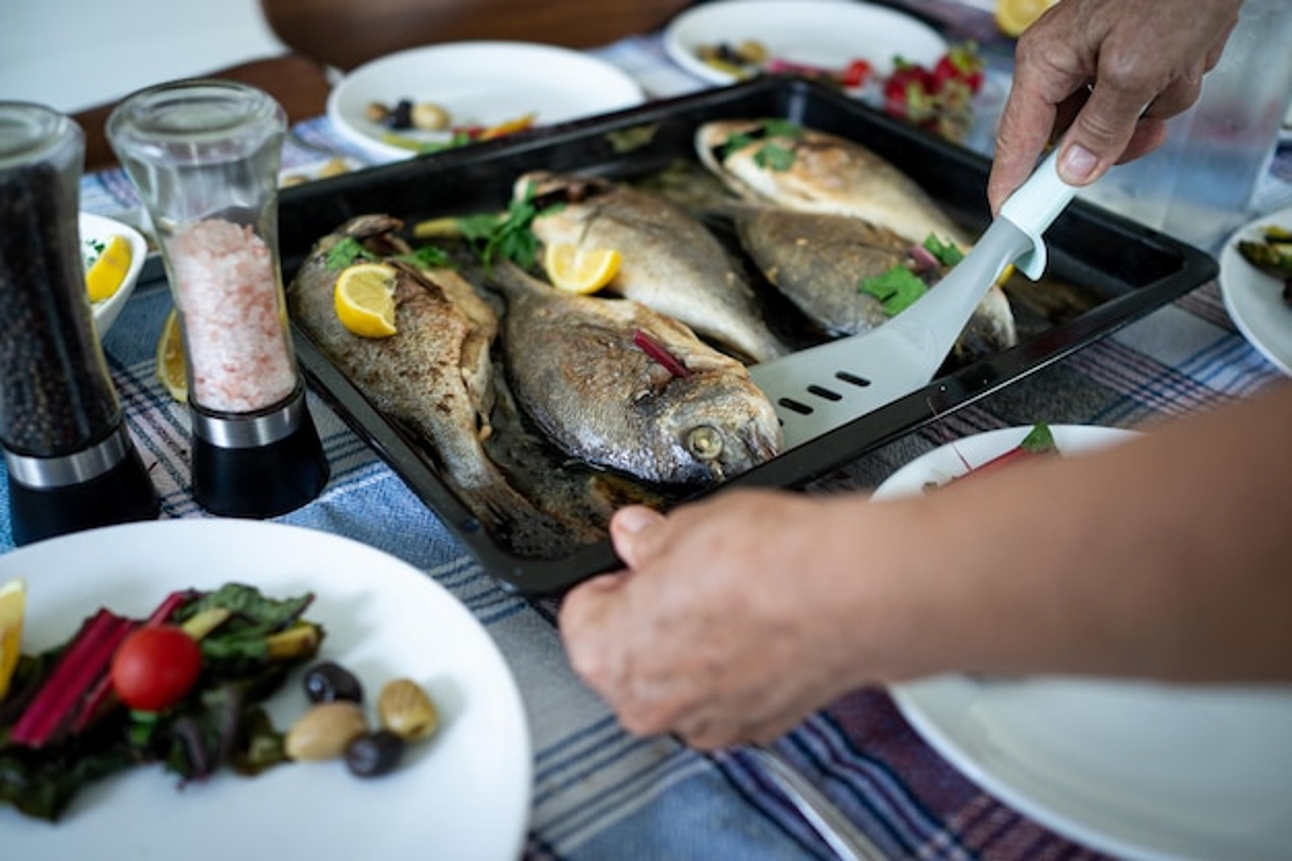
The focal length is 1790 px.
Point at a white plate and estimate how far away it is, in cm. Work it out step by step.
Location: (477, 87)
Edges: (329, 100), (630, 79)
Apparent span = √((630 - 329)² + (100 - 79)²) = 302 px
True span ≈ 21.8 cm
Distance = focal length × true span / apparent span = 1790 × 21.8 / 302 = 129.2 cm
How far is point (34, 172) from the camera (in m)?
0.710
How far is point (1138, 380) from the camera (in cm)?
96.0
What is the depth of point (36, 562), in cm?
74.0
